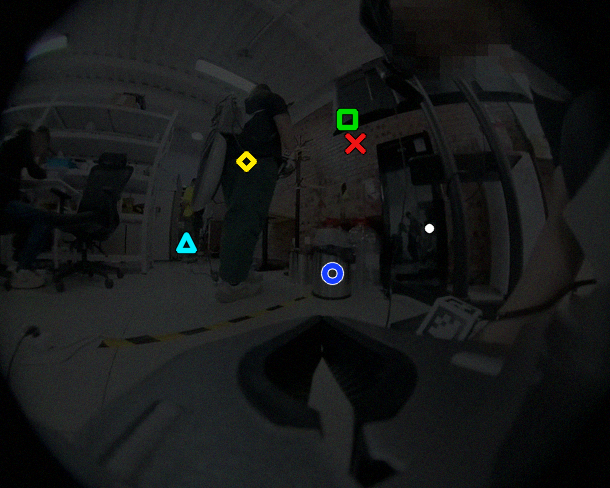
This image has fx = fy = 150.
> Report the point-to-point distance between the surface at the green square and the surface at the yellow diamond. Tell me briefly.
Just about 0.592 m.
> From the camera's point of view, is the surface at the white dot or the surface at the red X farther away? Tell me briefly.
The surface at the red X is further away.
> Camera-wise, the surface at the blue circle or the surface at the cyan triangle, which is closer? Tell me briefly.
It looks like the surface at the blue circle is nearer.
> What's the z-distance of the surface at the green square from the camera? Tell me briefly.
0.654 m.
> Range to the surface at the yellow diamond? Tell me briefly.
About 0.721 m from the camera.
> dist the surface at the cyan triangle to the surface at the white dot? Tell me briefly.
My estimate is 3.390 m.
